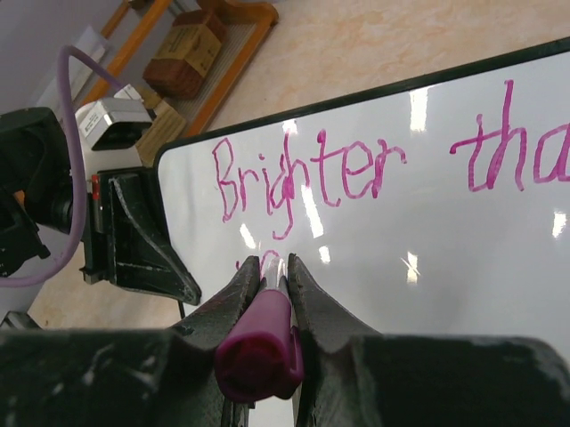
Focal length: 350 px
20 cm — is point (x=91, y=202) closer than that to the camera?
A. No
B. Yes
A

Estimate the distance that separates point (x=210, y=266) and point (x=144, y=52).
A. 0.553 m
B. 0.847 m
A

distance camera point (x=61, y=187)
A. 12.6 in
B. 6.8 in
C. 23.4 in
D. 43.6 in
A

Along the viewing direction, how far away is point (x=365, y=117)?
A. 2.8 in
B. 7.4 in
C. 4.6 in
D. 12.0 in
B

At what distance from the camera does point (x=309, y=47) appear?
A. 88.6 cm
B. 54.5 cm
B

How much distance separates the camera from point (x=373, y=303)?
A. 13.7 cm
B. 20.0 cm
B

